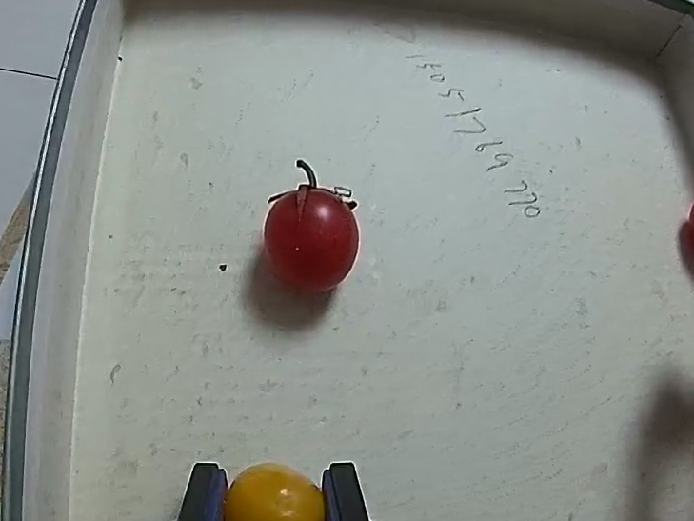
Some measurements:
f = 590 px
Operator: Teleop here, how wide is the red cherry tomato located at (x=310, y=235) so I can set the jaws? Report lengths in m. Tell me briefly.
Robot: Maybe 0.023m.
